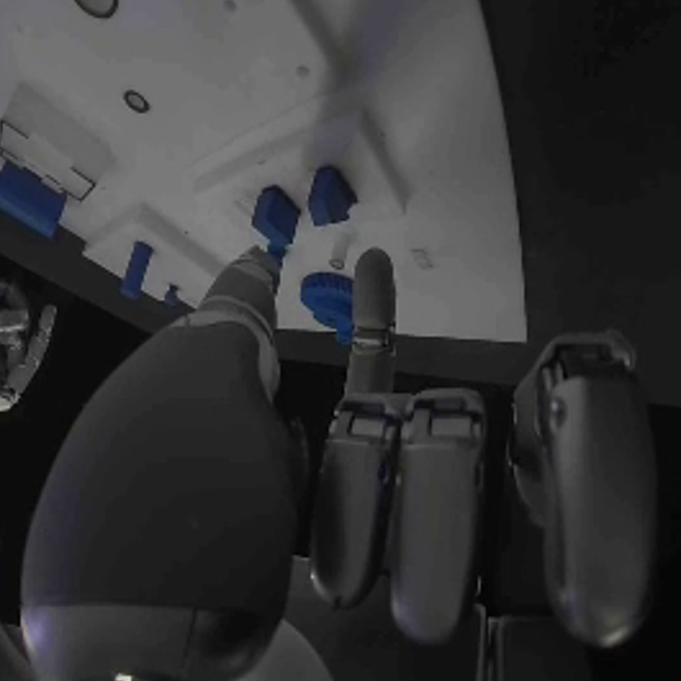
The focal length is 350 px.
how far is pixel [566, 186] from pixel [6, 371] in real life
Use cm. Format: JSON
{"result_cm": 47.8}
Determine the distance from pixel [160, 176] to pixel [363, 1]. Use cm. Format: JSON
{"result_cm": 15.6}
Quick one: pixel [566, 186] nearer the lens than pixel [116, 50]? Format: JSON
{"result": false}
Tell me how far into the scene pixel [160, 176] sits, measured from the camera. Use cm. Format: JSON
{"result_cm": 19.2}
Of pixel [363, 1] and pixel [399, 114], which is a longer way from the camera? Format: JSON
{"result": "pixel [399, 114]"}
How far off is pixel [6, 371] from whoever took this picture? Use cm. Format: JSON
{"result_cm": 26.1}
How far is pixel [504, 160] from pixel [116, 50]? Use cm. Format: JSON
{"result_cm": 16.2}
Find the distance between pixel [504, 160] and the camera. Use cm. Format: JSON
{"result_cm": 13.1}
